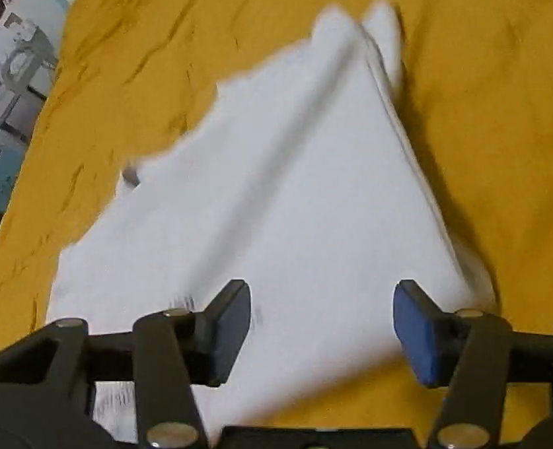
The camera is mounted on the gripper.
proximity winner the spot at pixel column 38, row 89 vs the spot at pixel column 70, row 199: spot at pixel column 70, row 199
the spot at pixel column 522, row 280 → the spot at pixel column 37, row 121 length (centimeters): 141.8
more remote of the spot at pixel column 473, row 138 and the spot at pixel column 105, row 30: spot at pixel column 105, row 30
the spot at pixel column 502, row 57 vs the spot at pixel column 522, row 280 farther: spot at pixel column 502, row 57
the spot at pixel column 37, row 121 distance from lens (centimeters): 130.8
